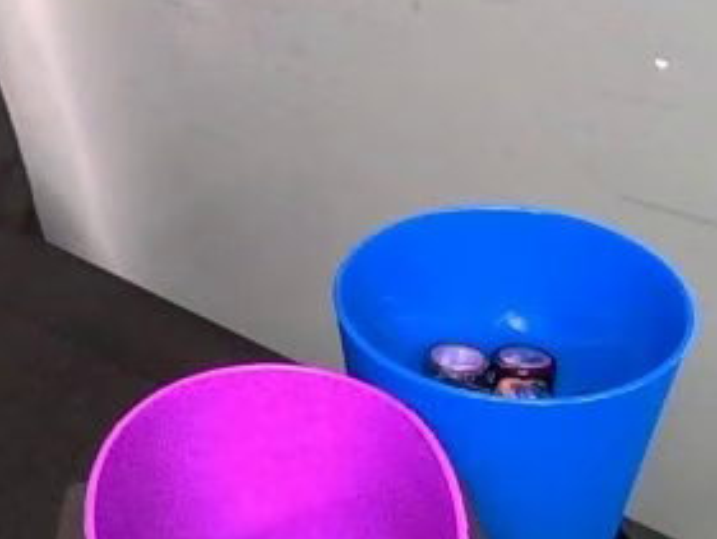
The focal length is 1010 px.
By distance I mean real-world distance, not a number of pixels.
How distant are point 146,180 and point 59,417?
54.3 centimetres

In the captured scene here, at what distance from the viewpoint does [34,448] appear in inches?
15.78

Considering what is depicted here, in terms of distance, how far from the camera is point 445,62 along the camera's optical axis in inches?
25.69

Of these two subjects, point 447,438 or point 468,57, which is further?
point 468,57

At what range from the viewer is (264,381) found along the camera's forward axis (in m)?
0.162

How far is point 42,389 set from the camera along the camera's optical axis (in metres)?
0.428

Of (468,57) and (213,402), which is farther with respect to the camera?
(468,57)

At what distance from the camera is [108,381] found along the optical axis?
433 millimetres

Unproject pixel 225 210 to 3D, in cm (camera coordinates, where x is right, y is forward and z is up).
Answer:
(-11.8, 88.0, 5.2)

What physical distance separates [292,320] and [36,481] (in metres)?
0.526

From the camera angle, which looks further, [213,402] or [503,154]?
[503,154]

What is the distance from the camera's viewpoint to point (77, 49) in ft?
2.920

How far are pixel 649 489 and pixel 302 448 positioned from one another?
24.77 inches

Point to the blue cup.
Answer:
(519, 348)

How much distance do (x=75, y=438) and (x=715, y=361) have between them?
41.0 cm

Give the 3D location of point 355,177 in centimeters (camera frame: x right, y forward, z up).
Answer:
(-0.4, 75.6, 6.9)

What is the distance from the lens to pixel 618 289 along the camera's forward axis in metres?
0.217

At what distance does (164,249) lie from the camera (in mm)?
979
